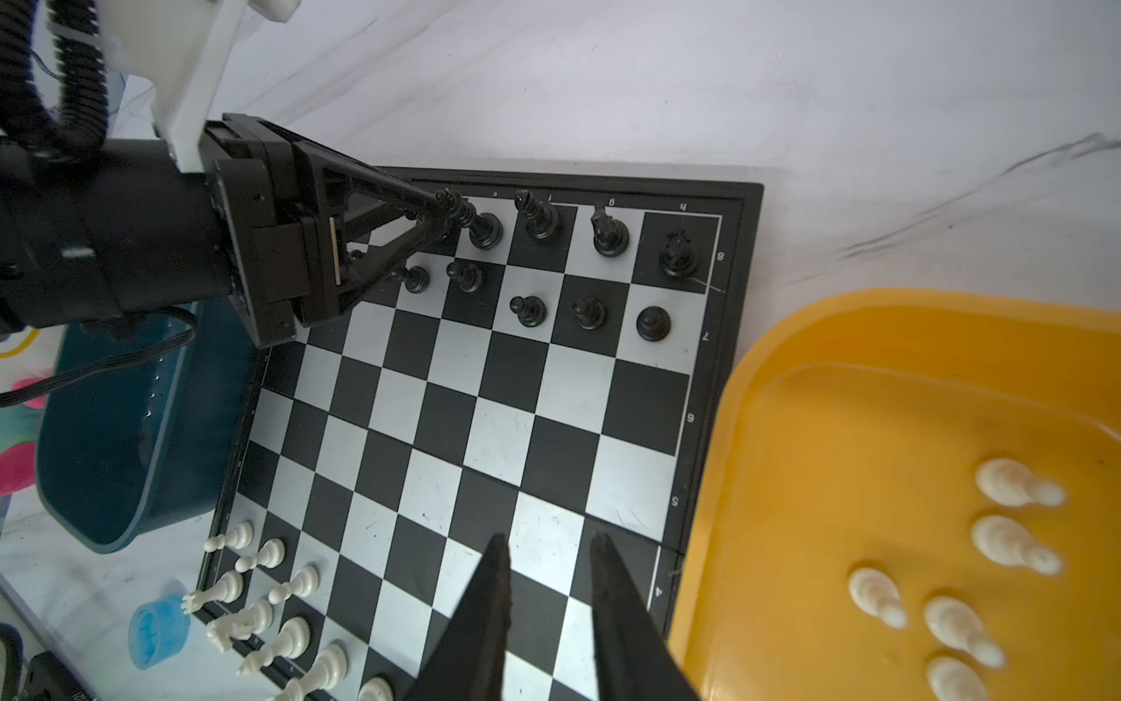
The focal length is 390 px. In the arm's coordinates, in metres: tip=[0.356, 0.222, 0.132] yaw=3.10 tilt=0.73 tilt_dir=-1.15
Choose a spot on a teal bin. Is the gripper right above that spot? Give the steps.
Teal bin: at (121, 426)
Going straight down, the gripper lands at: (619, 481)
Offset right in the image: about -0.438 m
Offset up in the image: about 0.017 m
Image right, in the arm's axes = (cos(yaw), sin(yaw)) = (cos(3.10), sin(3.10)) = (-0.999, 0.042)
Image up, in the arm's axes = (-sin(yaw), cos(yaw)) = (-0.042, -0.999)
Move = offset right * image right + offset up * image up = -0.438 * (-0.999, 0.042) + 0.017 * (-0.042, -0.999) = (0.437, -0.035) m
New position = tip + move = (0.356, 0.222) + (0.437, -0.035) = (0.793, 0.187) m
Length of the move = sqrt(0.437^2 + (-0.035)^2) = 0.438 m
Lined up (within 0.02 m)? 0.438 >= 0.02, so no
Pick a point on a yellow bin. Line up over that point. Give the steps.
Yellow bin: at (850, 426)
Going straight down, the gripper lands at: (619, 481)
Offset right in the image: about 0.098 m
Offset up in the image: about 0.025 m
Image right, in the arm's axes = (cos(yaw), sin(yaw)) = (cos(3.10), sin(3.10)) = (-0.999, 0.042)
Image up, in the arm's axes = (-sin(yaw), cos(yaw)) = (-0.042, -0.999)
Move = offset right * image right + offset up * image up = 0.098 * (-0.999, 0.042) + 0.025 * (-0.042, -0.999) = (-0.099, -0.021) m
New position = tip + move = (0.356, 0.222) + (-0.099, -0.021) = (0.257, 0.201) m
Length of the move = sqrt((-0.099)^2 + (-0.021)^2) = 0.101 m
Lined up before moving (within 0.02 m)? 0.101 >= 0.02, so no
